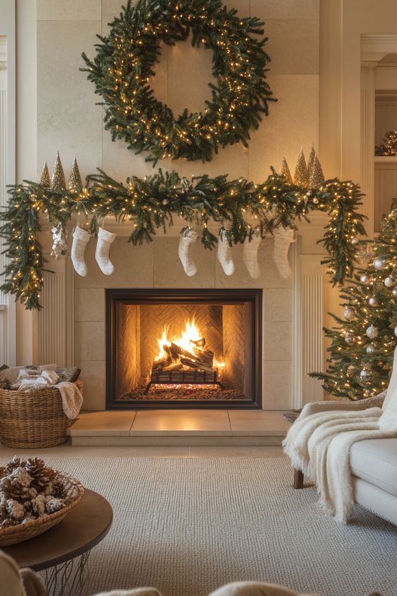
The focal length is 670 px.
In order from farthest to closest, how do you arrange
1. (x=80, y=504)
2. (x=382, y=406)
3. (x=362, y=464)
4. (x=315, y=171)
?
(x=315, y=171)
(x=382, y=406)
(x=362, y=464)
(x=80, y=504)

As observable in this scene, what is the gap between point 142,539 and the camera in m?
2.97

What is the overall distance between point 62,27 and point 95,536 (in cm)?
392

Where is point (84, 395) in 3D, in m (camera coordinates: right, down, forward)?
(-0.89, 0.76, 5.24)

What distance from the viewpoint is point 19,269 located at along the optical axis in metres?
4.77

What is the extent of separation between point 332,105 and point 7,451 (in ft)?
11.4

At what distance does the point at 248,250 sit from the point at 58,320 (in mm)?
1544

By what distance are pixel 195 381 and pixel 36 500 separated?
10.6 feet

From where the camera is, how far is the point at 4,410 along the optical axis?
14.7 ft

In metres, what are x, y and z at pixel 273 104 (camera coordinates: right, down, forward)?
(0.56, -1.45, 5.01)

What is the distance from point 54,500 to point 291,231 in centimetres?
301

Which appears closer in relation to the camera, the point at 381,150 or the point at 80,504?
the point at 80,504

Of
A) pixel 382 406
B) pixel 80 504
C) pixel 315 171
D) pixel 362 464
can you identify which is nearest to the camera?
pixel 80 504

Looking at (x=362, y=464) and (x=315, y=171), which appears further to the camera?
(x=315, y=171)

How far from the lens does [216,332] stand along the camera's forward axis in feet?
18.3

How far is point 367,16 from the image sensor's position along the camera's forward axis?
5153 mm

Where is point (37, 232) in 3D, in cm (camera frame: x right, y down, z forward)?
(-119, -49, 496)

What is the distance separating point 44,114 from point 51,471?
10.6ft

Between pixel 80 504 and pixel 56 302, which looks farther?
pixel 56 302

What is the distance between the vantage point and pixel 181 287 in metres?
5.29

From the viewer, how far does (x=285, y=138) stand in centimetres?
503

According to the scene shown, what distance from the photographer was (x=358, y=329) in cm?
437

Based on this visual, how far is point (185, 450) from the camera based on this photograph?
14.7ft
